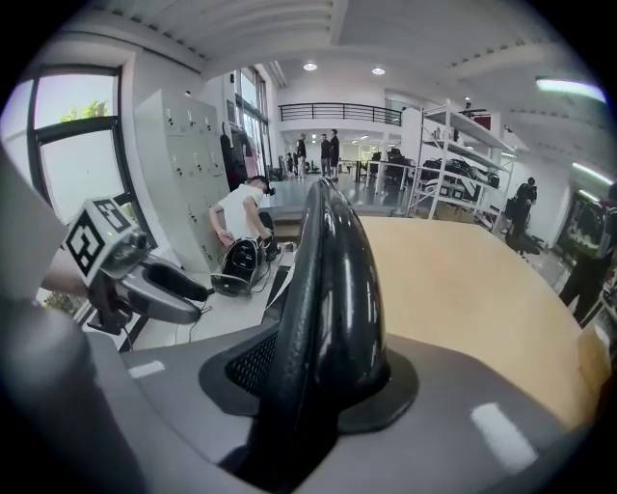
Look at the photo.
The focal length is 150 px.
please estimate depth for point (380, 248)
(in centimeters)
I'd say 39 cm.

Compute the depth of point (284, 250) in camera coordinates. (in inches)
I'd say 68 in.

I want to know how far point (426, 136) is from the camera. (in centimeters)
Around 394 cm.

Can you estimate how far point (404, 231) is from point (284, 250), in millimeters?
Roughly 1412 mm.

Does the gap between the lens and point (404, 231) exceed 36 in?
No

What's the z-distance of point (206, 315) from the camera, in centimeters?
Its depth is about 110 cm.

